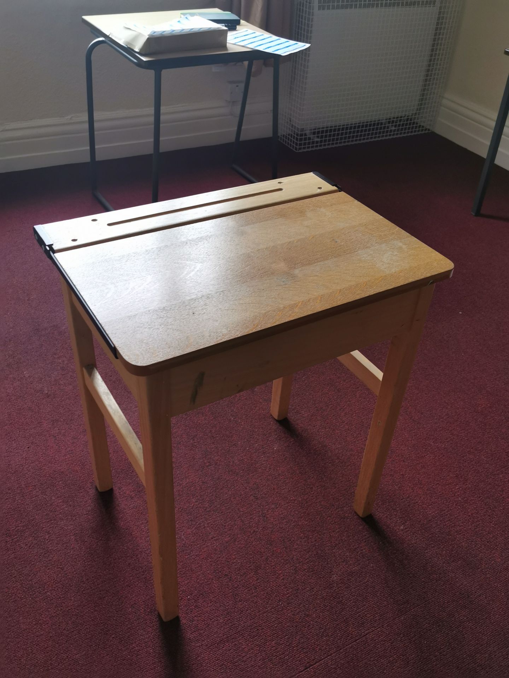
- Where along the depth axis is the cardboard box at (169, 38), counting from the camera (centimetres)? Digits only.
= 246.1
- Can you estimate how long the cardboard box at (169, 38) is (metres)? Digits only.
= 0.312
